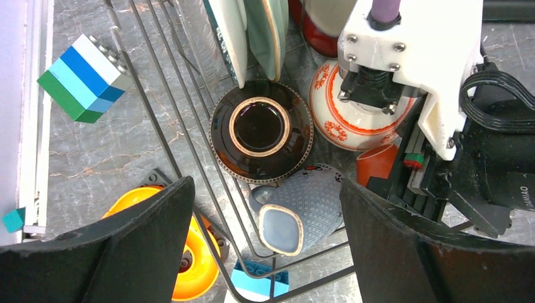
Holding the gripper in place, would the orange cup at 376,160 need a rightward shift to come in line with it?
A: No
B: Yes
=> A
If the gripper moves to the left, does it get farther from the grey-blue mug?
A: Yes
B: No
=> A
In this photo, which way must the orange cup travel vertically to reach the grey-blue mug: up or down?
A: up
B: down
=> B
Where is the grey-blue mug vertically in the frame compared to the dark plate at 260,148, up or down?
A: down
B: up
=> A
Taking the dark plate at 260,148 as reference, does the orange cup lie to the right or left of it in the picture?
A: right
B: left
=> A
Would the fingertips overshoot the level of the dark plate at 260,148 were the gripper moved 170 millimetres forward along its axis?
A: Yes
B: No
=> A
